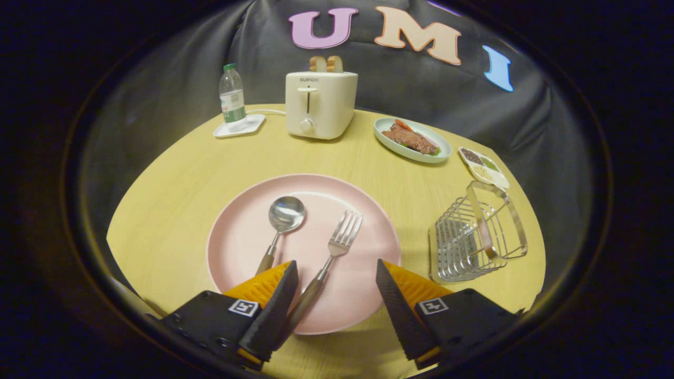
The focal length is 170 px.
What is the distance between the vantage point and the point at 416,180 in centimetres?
29.3

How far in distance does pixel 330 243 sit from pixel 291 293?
0.276 ft

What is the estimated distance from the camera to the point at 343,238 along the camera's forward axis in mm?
195

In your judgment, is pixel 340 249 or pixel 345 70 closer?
pixel 340 249

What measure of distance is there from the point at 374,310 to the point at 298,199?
171 mm

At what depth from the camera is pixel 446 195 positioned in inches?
10.73

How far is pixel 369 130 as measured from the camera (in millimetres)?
411

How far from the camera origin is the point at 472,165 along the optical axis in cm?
32.6

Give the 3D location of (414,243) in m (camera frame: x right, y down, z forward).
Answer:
(0.097, 0.071, 0.205)

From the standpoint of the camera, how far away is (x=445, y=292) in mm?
76

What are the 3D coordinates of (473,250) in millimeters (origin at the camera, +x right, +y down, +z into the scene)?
(185, 86, 176)

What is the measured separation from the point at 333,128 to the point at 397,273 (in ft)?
1.030

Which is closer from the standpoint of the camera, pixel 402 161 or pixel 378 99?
pixel 402 161

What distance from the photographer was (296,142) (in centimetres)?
34.3

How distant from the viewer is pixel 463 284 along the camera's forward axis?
15.8 centimetres

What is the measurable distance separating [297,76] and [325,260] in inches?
13.70

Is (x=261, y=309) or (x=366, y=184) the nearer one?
(x=261, y=309)
